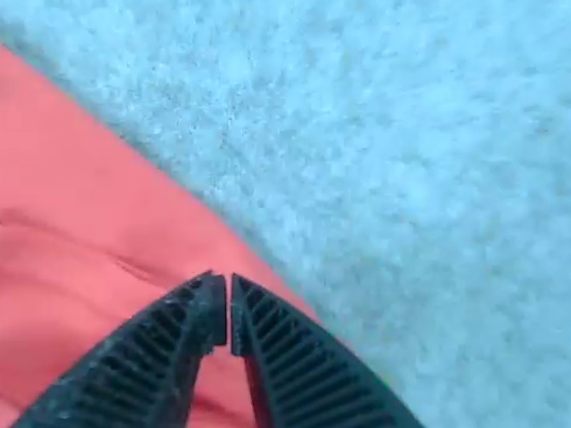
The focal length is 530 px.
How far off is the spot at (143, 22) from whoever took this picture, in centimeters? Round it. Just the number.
15
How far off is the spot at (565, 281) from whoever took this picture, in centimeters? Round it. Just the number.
20
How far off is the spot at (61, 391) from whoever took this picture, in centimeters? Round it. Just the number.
9
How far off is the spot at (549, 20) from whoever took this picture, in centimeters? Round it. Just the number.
18
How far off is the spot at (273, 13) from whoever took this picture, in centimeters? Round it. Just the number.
16
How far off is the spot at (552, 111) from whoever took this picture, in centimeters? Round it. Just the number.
18
